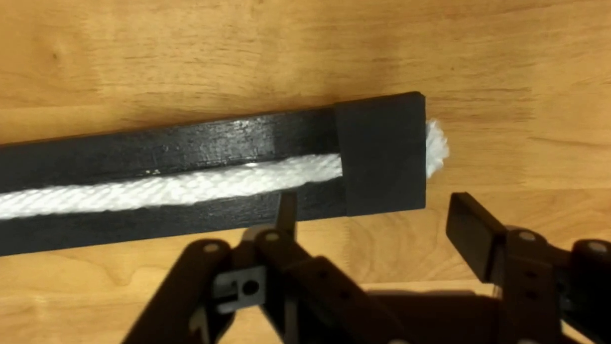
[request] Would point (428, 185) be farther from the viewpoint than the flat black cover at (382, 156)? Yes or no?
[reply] yes
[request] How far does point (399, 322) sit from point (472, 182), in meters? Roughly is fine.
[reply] 0.23 m
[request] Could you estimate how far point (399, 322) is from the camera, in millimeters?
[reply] 75 mm
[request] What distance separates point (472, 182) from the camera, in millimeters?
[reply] 274 mm
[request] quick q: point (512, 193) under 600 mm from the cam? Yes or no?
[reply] yes
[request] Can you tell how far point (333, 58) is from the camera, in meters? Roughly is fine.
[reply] 0.25 m
